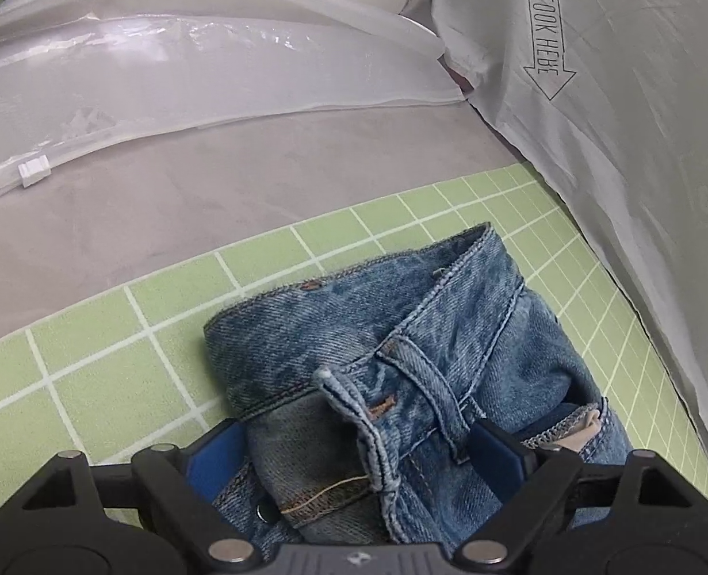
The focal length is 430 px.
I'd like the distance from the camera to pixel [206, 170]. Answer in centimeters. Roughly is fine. Its depth is about 23 centimeters.
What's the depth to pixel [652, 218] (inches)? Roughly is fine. Pixel [652, 218] sits about 15 inches away.
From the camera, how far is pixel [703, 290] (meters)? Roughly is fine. It's roughly 0.35 meters from the lens.
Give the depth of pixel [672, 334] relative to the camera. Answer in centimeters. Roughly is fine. 38 centimeters or so.
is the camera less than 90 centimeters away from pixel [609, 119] yep
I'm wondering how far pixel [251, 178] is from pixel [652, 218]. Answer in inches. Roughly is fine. The distance is about 16 inches.
